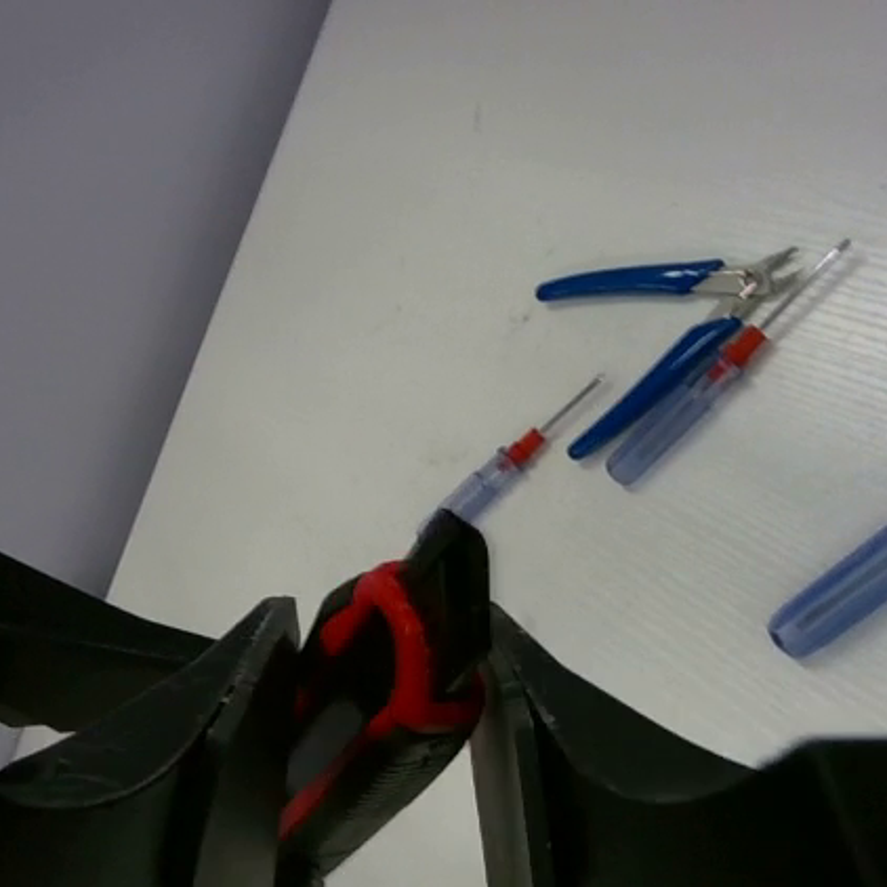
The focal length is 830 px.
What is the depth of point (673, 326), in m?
0.36
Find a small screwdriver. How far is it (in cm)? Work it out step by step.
Pixel: (688, 400)
Endpoints: (613, 478), (851, 240)
Apparent span = √((851 − 613)² + (478 − 240)²) = 337 px
Actual span ≈ 12.9 cm
Distance = focal length × actual span ÷ apparent span = 830 × 12.9 ÷ 337 = 31.8 cm
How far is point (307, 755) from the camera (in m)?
0.14
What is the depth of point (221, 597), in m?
0.57
